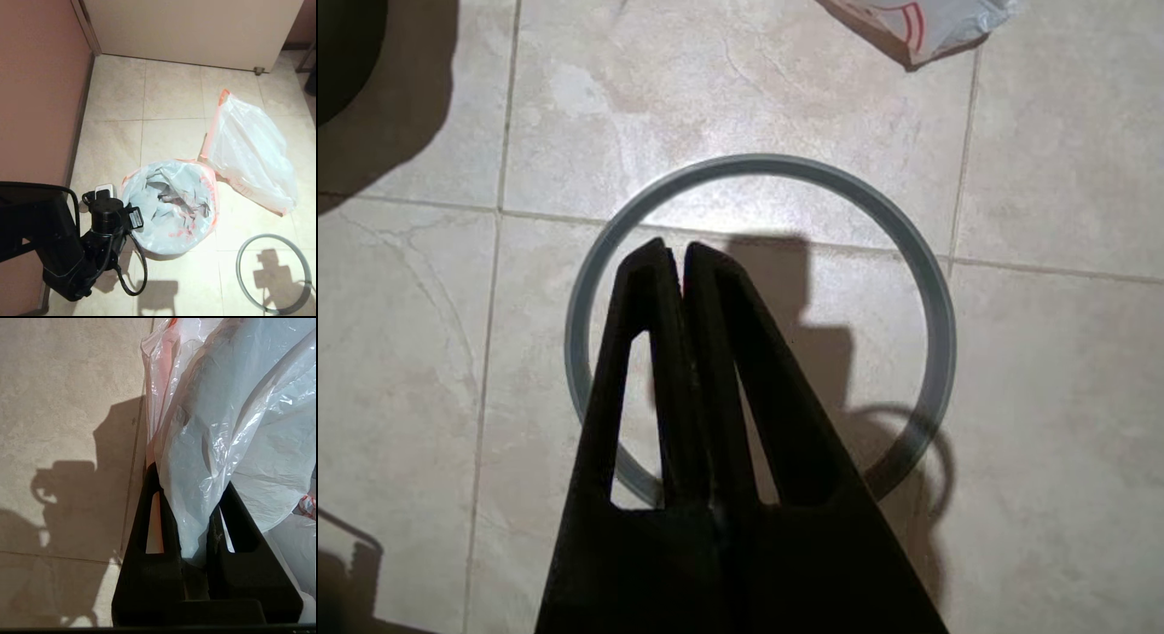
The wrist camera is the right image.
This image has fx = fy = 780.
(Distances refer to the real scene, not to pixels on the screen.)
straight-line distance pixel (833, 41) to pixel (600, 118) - 15.9 cm
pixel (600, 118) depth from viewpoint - 51.9 cm
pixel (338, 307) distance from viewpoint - 53.3 cm
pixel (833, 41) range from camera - 51.5 cm
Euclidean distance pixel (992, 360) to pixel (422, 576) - 42.8 cm
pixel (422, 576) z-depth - 55.4 cm
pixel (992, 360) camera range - 53.7 cm
